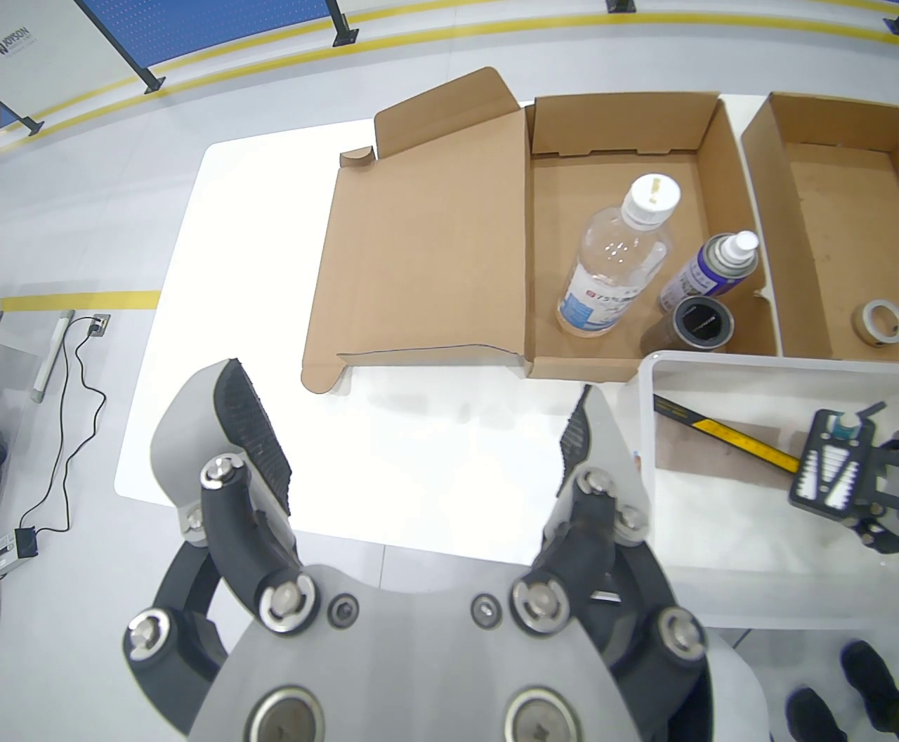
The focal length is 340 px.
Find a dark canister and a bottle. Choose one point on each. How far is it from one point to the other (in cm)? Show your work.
Dark canister: at (702, 326), depth: about 29.5 cm
Bottle: at (618, 268), depth: about 24.6 cm
Difference across the image: about 11.4 cm
Depth difference = 29.5 - 24.6 = 4.9 cm
Total distance = sqrt(difference across the image^2 + depth difference^2) = sqrt(11.4^2 + 4.9^2) = 12.4 cm
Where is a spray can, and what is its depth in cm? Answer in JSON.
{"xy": [709, 270], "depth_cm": 27.7}
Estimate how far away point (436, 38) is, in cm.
165.6
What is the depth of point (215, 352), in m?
0.466
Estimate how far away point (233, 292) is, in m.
0.484
